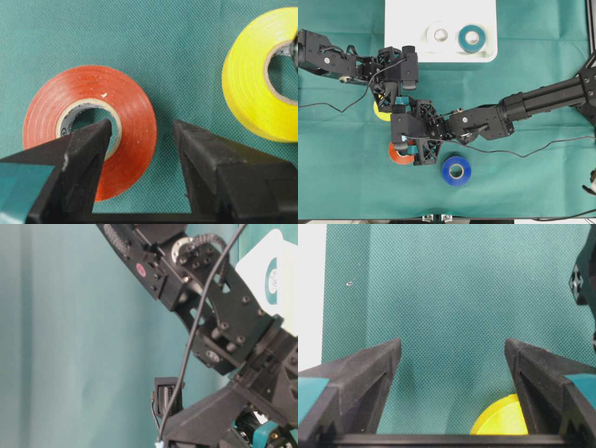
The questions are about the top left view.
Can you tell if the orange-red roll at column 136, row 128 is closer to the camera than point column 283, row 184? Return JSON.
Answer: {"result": false}
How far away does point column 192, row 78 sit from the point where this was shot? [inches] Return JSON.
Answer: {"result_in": 7.2}
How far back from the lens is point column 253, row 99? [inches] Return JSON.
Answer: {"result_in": 6.3}
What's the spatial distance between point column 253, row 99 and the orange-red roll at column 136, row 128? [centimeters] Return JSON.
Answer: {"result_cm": 6.4}
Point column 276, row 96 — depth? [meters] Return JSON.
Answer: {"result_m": 0.159}
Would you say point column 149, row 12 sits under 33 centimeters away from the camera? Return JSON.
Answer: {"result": true}
